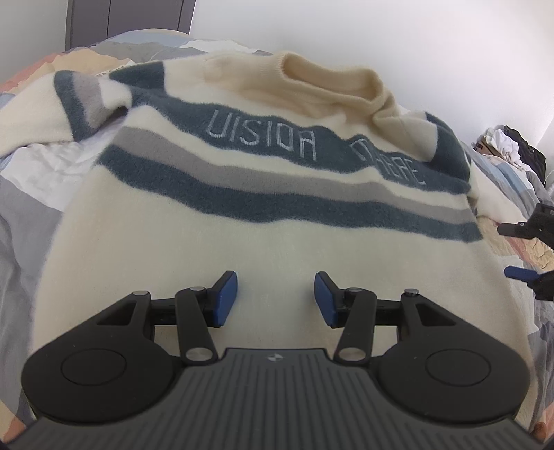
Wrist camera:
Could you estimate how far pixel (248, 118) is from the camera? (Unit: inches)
11.6 in
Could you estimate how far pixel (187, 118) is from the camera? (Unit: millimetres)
248 mm
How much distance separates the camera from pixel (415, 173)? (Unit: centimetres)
34.8 cm
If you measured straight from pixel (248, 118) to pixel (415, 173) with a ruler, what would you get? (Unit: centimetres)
25.1 cm
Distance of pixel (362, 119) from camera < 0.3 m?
no
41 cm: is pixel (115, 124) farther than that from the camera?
no
